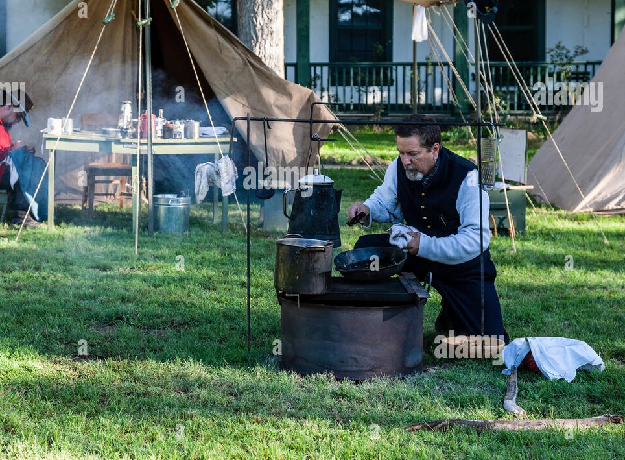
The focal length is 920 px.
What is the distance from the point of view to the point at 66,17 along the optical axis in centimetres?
853

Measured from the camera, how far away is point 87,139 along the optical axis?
26.1 feet

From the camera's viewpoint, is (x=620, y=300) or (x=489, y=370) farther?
(x=620, y=300)

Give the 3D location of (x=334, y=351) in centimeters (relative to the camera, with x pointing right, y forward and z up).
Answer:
(10, 429, -56)

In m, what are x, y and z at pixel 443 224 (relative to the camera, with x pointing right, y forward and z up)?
(0.67, 4.76, 0.03)

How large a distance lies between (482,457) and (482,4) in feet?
15.2

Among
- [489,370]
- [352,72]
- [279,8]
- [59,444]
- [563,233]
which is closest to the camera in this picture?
[59,444]

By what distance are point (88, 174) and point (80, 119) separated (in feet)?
2.81

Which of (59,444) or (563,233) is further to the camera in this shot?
(563,233)

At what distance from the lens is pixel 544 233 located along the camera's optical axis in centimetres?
801

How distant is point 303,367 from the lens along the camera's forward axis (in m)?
4.35

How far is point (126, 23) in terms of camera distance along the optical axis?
9360 mm

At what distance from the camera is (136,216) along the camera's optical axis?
23.6ft

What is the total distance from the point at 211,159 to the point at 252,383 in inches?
200

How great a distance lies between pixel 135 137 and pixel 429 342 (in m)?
3.91

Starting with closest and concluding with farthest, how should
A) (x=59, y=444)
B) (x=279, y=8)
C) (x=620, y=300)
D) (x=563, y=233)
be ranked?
(x=59, y=444) < (x=620, y=300) < (x=563, y=233) < (x=279, y=8)

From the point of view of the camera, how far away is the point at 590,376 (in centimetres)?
447

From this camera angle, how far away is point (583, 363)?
447 centimetres

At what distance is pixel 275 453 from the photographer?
351 cm

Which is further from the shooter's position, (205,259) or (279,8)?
(279,8)

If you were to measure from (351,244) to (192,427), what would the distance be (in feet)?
12.7

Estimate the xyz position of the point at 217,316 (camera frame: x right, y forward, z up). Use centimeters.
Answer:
(-56, 540, -51)

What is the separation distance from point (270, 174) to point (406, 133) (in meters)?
3.69
